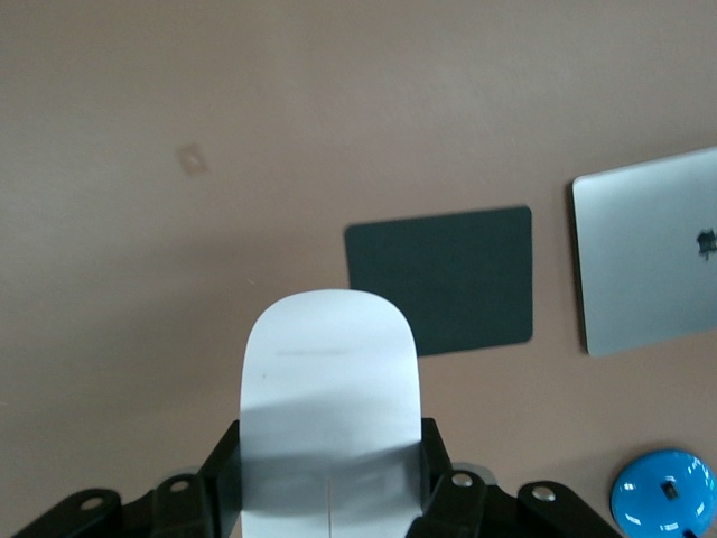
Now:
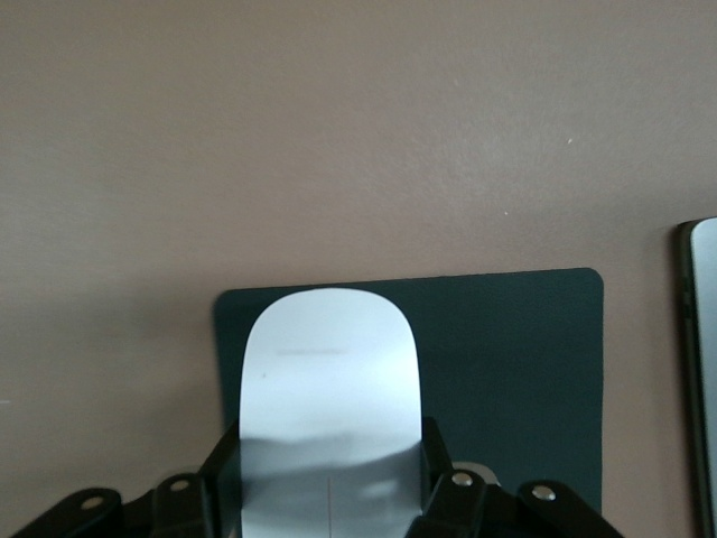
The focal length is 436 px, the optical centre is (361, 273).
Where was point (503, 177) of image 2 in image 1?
[480, 161]
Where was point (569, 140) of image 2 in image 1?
[513, 140]
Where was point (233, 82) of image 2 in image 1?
[348, 123]
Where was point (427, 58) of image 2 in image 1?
[441, 104]
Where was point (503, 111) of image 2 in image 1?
[480, 127]
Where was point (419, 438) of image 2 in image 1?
on the gripper
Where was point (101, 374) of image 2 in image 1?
[292, 267]
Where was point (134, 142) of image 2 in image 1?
[303, 155]
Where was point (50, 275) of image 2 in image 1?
[267, 221]
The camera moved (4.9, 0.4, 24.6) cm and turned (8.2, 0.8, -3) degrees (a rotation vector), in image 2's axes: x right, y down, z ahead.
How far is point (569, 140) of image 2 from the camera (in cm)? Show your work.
Match in image 1: (513, 140)
Lens distortion: small
Corrected for the turn = (513, 140) rotated by (-8.2, -0.8, 3) degrees = (507, 214)
Parallax in y = 214 - 140 = 74 px
Pixels from centre = 214 - 273 = -59 px
Depth = (focal length × move down - pixels from centre × move ahead) / parallax = (436 × 0.4 - (-59) × 24.6) / 74 = (174.4 - (-1451.4)) / 74 = 1625.8 / 74 = 22.0 cm
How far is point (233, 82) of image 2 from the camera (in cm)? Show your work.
Match in image 1: (348, 123)
Lens distortion: small
Corrected for the turn = (348, 123) rotated by (-8.2, -0.8, 3) degrees = (348, 189)
Parallax in x = 348 - 233 = 115 px
Pixels from centre = 348 - 361 = -13 px
Depth = (focal length × move right - pixels from centre × move ahead) / parallax = (436 × 4.9 - (-13) × 24.6) / 115 = (2136.4 - (-319.8)) / 115 = 2456.2 / 115 = 21.4 cm
